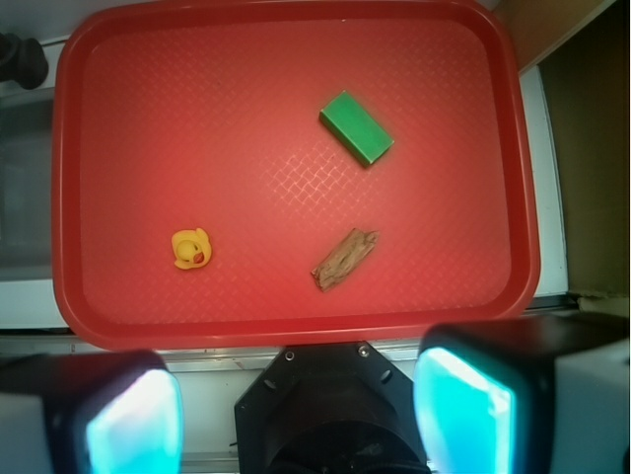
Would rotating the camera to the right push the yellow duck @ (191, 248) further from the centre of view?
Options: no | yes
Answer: yes
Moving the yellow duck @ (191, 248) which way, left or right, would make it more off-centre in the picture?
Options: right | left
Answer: left
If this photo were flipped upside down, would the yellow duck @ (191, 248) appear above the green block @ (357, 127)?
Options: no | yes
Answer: yes
